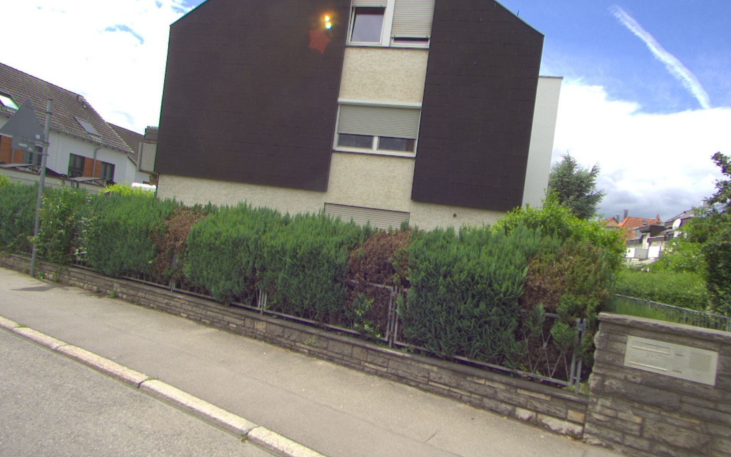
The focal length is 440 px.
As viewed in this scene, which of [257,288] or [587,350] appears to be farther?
[257,288]

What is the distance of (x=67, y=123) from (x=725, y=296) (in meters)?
39.3

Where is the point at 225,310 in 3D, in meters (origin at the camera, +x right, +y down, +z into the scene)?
(-2.02, 1.14, 6.27)

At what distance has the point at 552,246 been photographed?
179 inches

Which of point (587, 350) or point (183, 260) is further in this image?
point (183, 260)

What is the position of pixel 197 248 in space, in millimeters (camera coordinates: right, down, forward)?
(-2581, 294, 6733)

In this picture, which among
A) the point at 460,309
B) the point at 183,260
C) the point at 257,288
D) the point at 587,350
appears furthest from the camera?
the point at 183,260

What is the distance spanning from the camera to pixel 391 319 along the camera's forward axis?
16.5 ft

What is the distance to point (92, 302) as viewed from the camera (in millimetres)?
7183

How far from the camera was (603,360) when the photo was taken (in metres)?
3.74

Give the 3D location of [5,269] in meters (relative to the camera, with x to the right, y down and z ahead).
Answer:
(-7.90, 0.87, 9.65)

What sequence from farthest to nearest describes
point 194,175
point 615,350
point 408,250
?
1. point 194,175
2. point 408,250
3. point 615,350

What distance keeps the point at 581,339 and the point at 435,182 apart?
24.6 feet

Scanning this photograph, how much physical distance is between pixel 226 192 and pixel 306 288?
315 inches

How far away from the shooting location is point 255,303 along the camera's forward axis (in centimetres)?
657

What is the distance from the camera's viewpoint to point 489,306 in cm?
446

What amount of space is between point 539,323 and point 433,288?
3.76 ft

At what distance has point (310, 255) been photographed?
567 cm

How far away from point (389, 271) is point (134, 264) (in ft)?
15.8

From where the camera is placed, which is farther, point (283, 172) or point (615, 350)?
point (283, 172)

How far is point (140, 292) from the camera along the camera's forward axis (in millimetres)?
7341

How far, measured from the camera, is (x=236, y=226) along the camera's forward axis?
21.7 feet

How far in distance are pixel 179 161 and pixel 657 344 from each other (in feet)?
41.3
